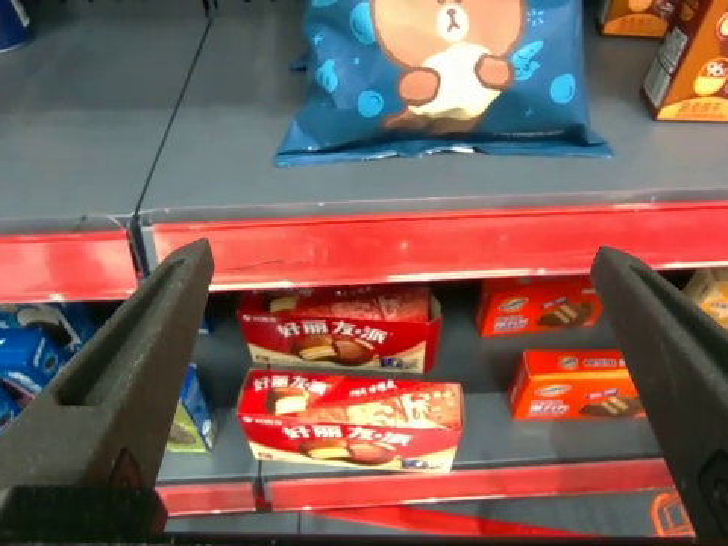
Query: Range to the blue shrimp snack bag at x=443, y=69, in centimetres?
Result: About 25 centimetres
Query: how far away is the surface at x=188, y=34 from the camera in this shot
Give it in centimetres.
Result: About 40 centimetres
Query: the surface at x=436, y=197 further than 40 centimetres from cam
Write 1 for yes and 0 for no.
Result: 0
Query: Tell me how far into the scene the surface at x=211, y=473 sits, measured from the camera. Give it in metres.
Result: About 0.56 metres
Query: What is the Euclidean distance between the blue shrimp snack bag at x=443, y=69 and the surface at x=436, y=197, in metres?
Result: About 0.06 metres
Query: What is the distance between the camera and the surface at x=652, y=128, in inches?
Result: About 12 inches
